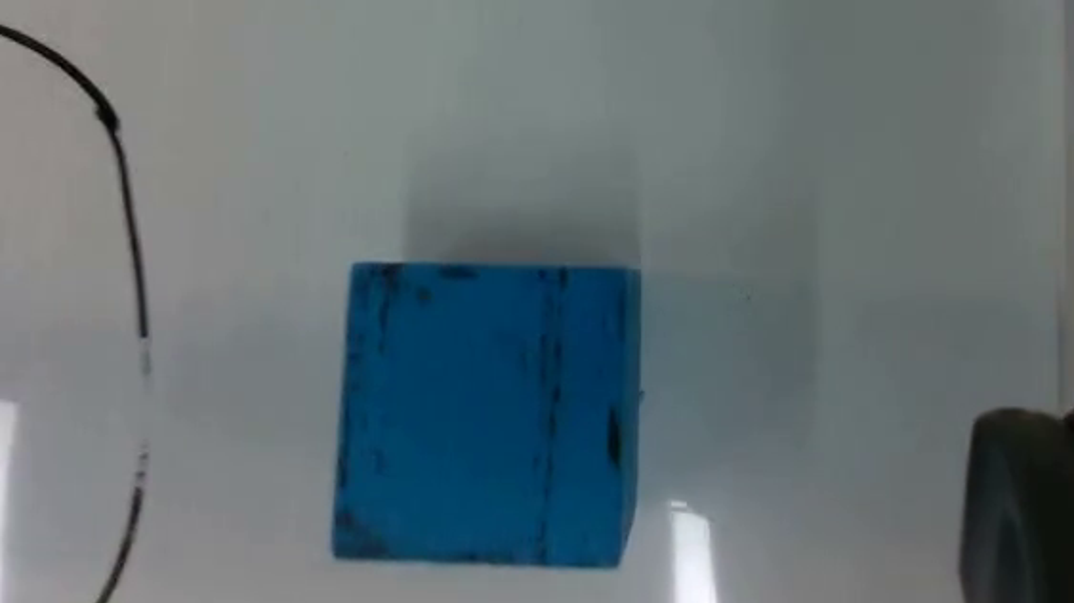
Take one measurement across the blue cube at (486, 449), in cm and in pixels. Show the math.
Physical span ≈ 4.9 cm
Endpoints: (482, 561), (493, 267)
Span in the image = √((493 − 482)² + (561 − 267)²) = 294 px
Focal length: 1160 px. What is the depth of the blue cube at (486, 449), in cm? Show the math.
Distance from the camera = focal length × physical span / span in the image = 1160 × 4.9 / 294 = 19.3 cm
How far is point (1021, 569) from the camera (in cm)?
10.0
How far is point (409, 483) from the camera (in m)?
0.196
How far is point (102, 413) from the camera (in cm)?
25.4
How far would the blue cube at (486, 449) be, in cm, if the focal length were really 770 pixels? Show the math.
Distance from the camera = focal length × physical span / span in the image = 770 × 4.9 / 294 = 12.8 cm
